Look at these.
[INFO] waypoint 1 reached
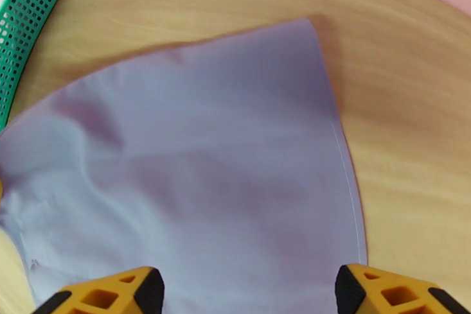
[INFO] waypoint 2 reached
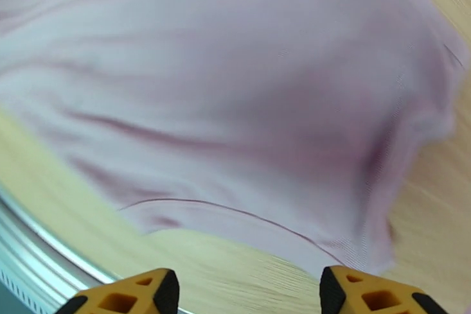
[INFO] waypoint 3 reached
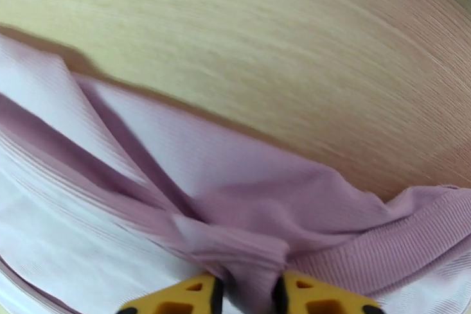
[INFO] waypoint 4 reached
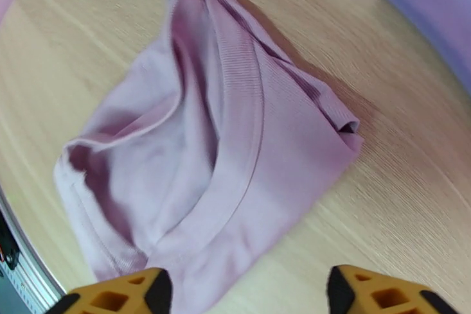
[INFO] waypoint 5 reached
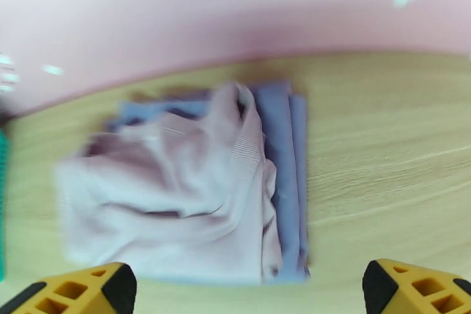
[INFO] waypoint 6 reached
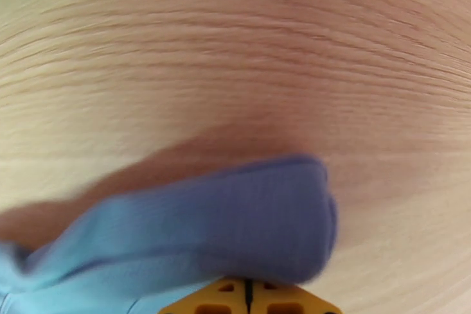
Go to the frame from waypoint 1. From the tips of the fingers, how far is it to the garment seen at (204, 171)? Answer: 13.1 centimeters
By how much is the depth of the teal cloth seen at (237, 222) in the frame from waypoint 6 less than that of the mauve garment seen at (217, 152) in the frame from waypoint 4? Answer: 9.7 centimeters
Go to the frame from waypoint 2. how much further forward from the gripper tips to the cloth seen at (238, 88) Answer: 12.9 centimeters
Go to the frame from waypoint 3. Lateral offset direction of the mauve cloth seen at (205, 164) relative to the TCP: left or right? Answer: Left
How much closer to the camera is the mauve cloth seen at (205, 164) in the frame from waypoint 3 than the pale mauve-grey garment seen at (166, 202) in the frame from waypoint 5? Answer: 13.2 centimeters
